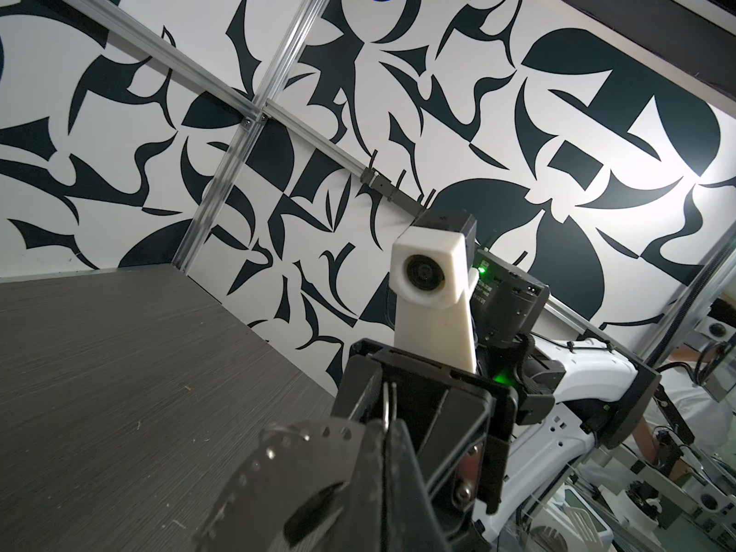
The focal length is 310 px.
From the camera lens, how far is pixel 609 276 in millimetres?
635

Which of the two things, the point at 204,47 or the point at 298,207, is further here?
the point at 298,207

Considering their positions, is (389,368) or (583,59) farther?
(583,59)

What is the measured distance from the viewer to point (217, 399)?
54.5 centimetres

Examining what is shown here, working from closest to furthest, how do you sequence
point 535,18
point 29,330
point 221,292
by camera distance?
point 29,330
point 535,18
point 221,292

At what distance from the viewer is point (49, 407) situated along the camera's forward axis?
39.9 cm

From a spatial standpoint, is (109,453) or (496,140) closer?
(109,453)

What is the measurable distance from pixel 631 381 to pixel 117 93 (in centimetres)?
85.5

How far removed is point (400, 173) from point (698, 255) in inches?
24.93

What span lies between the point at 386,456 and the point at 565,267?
71.7cm

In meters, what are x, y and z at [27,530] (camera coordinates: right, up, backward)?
(-0.312, -0.218, -0.311)

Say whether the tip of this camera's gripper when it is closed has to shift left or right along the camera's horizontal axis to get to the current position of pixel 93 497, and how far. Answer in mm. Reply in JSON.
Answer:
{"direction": "left", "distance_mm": 295}

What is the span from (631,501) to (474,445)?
1.351 metres

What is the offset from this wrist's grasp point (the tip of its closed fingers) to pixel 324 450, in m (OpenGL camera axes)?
(-0.017, -0.003, -0.004)

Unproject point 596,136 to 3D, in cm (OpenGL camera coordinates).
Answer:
(48.1, 27.3, -61.4)

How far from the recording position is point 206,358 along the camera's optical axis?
60.8 centimetres

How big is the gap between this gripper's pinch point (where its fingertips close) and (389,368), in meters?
0.077

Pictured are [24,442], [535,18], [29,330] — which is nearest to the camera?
[24,442]

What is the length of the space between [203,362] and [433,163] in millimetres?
611

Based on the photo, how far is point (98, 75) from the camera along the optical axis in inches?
18.88

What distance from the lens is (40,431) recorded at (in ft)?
1.235

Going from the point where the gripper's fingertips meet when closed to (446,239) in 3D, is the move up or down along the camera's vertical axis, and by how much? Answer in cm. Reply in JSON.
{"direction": "up", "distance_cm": 6.3}

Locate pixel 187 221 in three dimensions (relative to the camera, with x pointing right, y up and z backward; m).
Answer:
(-0.456, 0.133, -0.805)

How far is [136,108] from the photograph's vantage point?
0.552m

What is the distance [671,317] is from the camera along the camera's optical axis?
60.0 cm

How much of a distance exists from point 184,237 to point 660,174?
3.635ft

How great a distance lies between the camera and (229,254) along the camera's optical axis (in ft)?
2.760
